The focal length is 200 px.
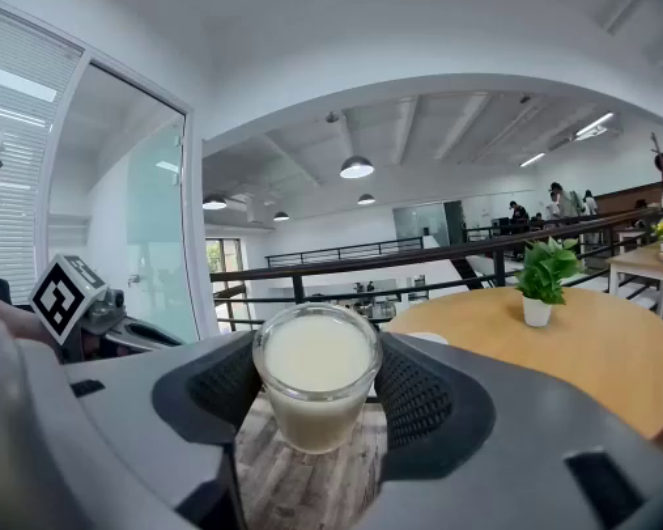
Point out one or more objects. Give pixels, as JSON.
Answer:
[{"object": "clear cup", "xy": [315, 381]}]

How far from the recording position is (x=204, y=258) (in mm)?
1350

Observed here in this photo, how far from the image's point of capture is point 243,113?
3.973 ft

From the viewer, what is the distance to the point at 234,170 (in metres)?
4.369

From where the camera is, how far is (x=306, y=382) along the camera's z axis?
0.242 feet

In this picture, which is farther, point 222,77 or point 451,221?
point 451,221

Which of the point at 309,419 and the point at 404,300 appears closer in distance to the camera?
the point at 309,419

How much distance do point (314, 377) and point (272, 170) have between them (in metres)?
5.663

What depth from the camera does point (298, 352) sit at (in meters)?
0.082

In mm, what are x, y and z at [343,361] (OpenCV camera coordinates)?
(5, 41, 80)

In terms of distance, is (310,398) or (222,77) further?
(222,77)

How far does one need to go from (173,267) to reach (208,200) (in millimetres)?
2756

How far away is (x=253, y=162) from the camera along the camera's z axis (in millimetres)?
4277

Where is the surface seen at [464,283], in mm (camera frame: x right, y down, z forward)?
(824, 128, 1107)

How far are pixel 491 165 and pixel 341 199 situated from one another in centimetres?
532.2

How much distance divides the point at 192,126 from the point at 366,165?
2.184 metres

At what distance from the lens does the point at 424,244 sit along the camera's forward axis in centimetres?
585.9

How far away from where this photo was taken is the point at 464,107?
2999mm
